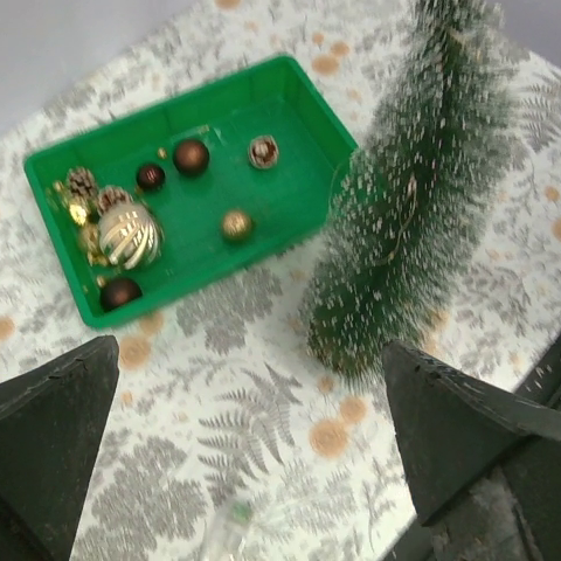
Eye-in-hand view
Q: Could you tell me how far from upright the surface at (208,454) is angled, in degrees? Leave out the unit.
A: 90
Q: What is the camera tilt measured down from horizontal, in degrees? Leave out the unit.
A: 68
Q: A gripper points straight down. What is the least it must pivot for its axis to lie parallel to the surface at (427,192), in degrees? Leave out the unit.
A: 33
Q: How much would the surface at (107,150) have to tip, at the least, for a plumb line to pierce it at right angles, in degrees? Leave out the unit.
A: 83
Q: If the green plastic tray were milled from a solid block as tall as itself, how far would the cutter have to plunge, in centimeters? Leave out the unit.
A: 6
